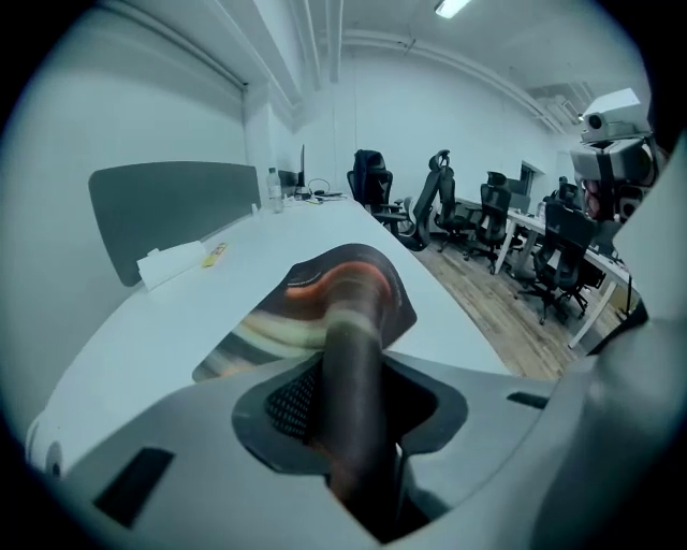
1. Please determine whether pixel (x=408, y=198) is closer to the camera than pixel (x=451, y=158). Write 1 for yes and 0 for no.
1
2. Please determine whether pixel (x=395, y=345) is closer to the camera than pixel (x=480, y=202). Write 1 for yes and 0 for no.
1
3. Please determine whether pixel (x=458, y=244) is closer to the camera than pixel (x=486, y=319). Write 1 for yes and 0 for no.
0
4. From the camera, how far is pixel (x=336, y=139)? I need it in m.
1.80
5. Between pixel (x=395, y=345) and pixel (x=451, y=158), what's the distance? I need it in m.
3.03
